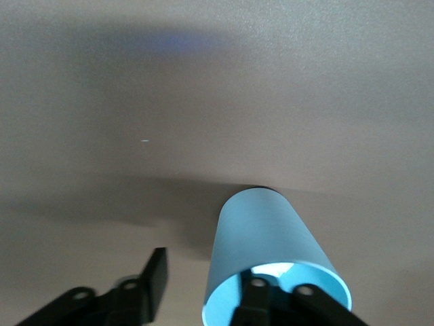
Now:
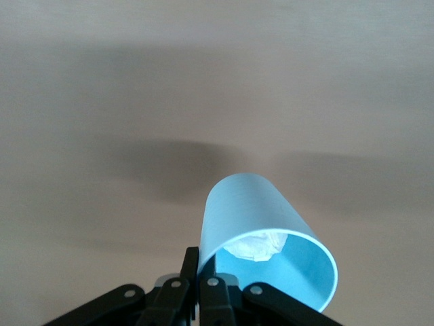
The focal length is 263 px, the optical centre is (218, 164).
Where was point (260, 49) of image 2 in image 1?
out of view
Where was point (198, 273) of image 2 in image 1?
on the gripper
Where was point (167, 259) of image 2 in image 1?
out of view
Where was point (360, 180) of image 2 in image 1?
[36, 203]
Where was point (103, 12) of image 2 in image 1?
out of view
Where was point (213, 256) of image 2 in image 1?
on the gripper
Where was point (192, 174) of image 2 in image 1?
out of view
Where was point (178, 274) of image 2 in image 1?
on the gripper
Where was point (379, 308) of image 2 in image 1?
out of view
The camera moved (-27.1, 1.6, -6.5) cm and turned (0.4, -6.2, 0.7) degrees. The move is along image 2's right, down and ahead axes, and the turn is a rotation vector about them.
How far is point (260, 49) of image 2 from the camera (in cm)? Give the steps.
In image 1: out of view, so can't triangulate
Depth: about 23.5 cm
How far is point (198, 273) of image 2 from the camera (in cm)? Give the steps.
In image 1: it moves with the camera, so can't triangulate
Depth: about 12.9 cm
